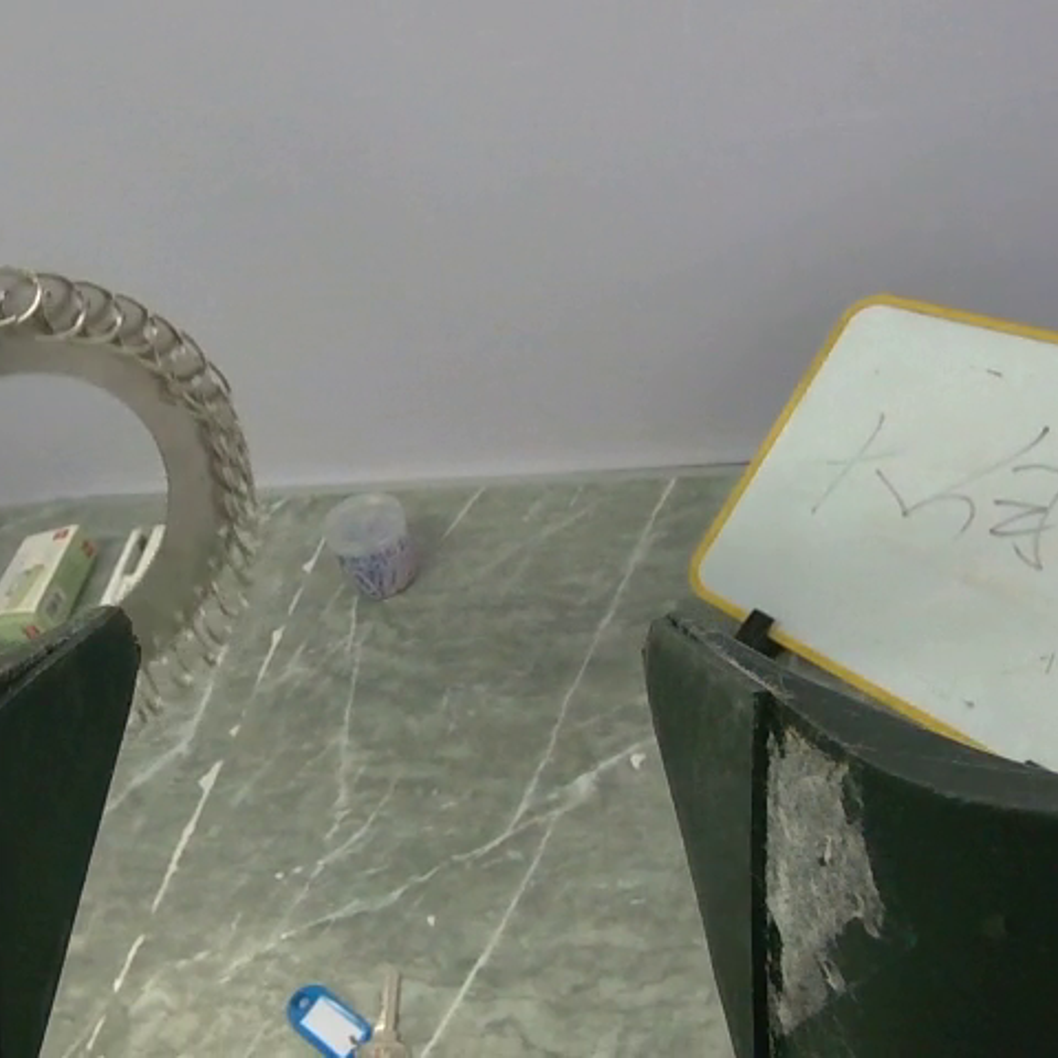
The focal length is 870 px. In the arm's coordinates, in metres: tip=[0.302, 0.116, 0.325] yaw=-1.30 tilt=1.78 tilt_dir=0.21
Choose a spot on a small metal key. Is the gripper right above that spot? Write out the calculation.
Small metal key: pixel (389, 1019)
Where the gripper would land: below the image
Offset right in the image ≈ -0.095 m
Offset up in the image ≈ 0.069 m
Image right, in the arm's axes = (cos(yaw), sin(yaw)) = (cos(-1.30), sin(-1.30)) = (0.267, -0.964)
Image up, in the arm's axes = (-sin(yaw), cos(yaw)) = (0.964, 0.267)
Move = offset right × image right + offset up × image up = -0.095 × (0.267, -0.964) + 0.069 × (0.964, 0.267) = (0.041, 0.110) m
Goal = tip + move = (0.302, 0.116) + (0.041, 0.110) = (0.343, 0.226) m
Distance to move = √(0.041² + 0.110²) = 0.117 m
Lined up (within 0.02 m)? 0.117 ≥ 0.02, so no
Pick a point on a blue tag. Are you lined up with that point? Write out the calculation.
Blue tag: pixel (320, 1015)
Where the gripper would land: below the image
Offset right in the image ≈ -0.129 m
Offset up in the image ≈ 0.073 m
Image right, in the arm's axes = (cos(yaw), sin(yaw)) = (cos(-1.30), sin(-1.30)) = (0.267, -0.964)
Image up, in the arm's axes = (-sin(yaw), cos(yaw)) = (0.964, 0.267)
Move = offset right × image right + offset up × image up = -0.129 × (0.267, -0.964) + 0.073 × (0.964, 0.267) = (0.036, 0.144) m
Goal = tip + move = (0.302, 0.116) + (0.036, 0.144) = (0.338, 0.260) m
Distance to move = √(0.036² + 0.144²) = 0.148 m
Lined up (within 0.02 m)? 0.148 ≥ 0.02, so no
